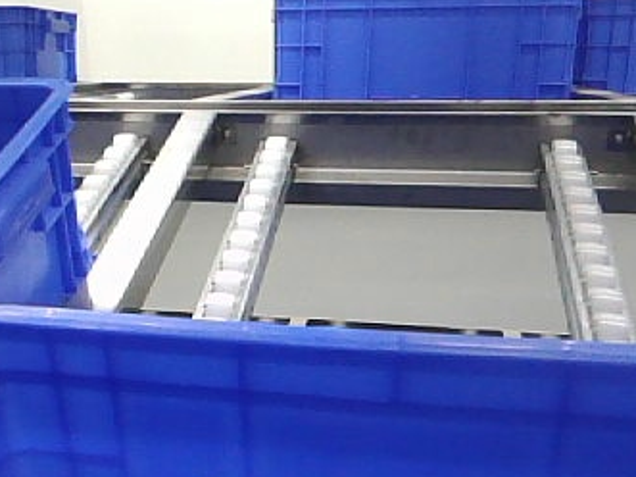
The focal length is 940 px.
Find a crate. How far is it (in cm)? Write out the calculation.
Location: (464, 39)
Edge pixels: (277, 39), (575, 39)
Size in pixels = 575 - 277 = 298 px
Real size ≈ 37.2 cm
Distance = focal length * real size / size in pixels = 940 * 37.2 / 298 = 117.3 cm
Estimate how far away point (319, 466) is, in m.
0.437
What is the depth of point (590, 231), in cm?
78.8
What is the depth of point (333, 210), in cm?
99.1
